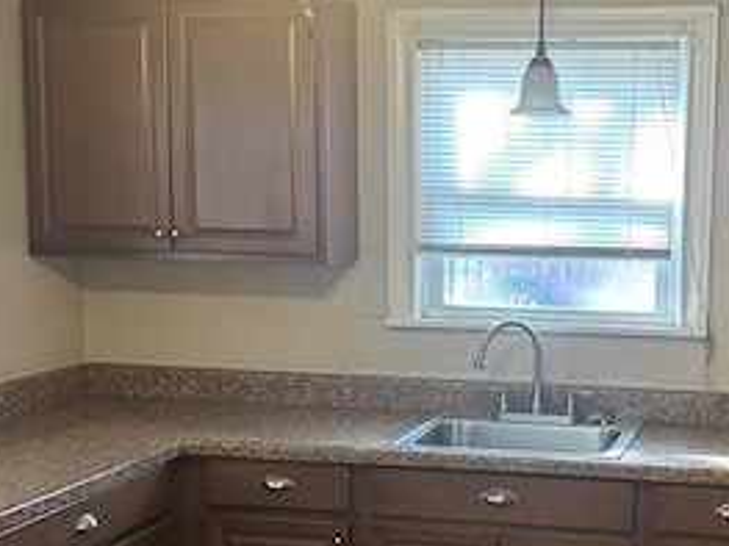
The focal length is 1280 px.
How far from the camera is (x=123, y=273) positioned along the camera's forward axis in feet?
13.4

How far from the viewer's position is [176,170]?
145 inches

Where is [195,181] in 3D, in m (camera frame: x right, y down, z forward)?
(-0.46, -0.25, 3.68)

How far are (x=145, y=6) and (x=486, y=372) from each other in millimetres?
1386

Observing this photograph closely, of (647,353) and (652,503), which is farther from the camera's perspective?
(647,353)

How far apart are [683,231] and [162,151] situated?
147cm

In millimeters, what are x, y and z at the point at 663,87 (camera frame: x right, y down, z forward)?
(842, -525, 3569)

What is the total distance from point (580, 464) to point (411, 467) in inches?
17.3

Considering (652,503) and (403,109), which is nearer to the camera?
(652,503)

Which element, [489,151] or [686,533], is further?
[489,151]

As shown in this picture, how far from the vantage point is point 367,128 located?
12.6 feet

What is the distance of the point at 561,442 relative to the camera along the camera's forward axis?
11.6 ft

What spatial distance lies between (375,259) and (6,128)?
108 centimetres

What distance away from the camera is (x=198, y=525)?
11.2 ft

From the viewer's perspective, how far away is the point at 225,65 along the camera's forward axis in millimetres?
3628

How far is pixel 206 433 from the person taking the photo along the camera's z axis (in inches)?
136

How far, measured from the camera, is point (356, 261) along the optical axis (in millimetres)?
3868

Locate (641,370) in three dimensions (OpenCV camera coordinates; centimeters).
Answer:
(80, 28, 362)

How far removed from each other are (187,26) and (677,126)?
1.38 metres

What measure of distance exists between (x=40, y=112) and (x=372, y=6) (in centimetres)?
98

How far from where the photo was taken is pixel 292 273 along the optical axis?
155 inches
